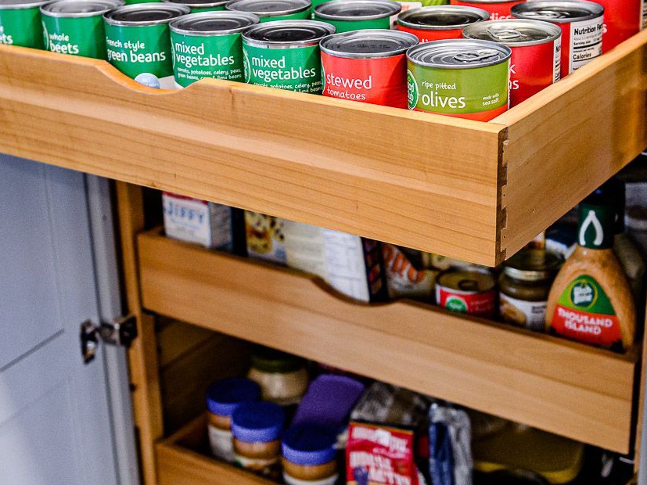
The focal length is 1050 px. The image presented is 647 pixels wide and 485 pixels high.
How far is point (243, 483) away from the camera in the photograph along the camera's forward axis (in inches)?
58.3

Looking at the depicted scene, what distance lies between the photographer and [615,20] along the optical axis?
3.37 feet

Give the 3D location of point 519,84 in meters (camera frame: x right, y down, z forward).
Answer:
(0.17, -0.14, 0.90)

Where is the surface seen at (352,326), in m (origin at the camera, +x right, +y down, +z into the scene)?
(0.04, 0.10, 1.28)

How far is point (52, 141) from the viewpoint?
1.06 m

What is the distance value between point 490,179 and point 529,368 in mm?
419

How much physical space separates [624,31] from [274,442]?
784 mm

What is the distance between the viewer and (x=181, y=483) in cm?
156

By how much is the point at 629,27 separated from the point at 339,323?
0.49 meters

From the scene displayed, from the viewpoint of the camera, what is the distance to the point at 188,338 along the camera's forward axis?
5.36ft

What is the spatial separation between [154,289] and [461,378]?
469mm

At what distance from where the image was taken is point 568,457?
1.40 metres

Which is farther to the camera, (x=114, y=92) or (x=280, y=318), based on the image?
(x=280, y=318)

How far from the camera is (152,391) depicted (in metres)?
1.55

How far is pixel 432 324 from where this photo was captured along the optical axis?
1211 millimetres

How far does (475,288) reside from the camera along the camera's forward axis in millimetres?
1247

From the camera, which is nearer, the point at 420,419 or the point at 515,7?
the point at 515,7

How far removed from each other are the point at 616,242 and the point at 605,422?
22 cm

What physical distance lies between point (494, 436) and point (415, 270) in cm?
30

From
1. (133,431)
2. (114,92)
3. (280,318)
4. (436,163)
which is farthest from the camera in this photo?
(133,431)

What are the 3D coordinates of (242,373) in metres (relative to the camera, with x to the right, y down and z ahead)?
(-0.14, 0.22, 1.77)

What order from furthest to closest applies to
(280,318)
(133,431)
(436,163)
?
(133,431)
(280,318)
(436,163)
